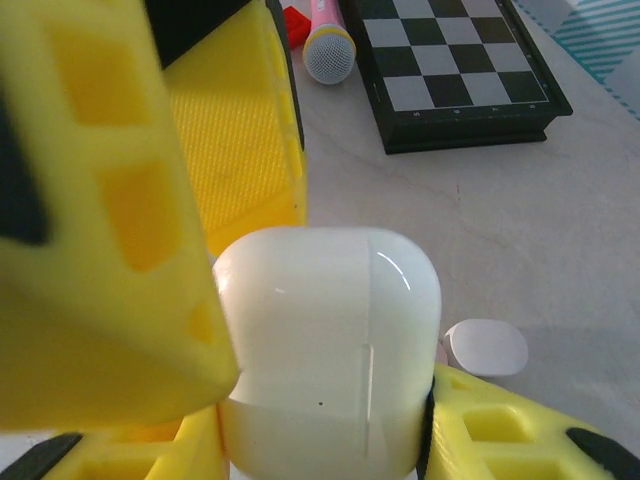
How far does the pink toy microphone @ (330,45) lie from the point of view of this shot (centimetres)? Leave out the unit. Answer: 36.9
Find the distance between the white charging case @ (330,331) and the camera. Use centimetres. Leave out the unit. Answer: 6.8
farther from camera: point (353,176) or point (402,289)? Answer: point (353,176)
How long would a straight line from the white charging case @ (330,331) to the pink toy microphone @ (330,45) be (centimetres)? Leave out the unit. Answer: 36.2
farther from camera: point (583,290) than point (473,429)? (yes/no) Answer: Yes
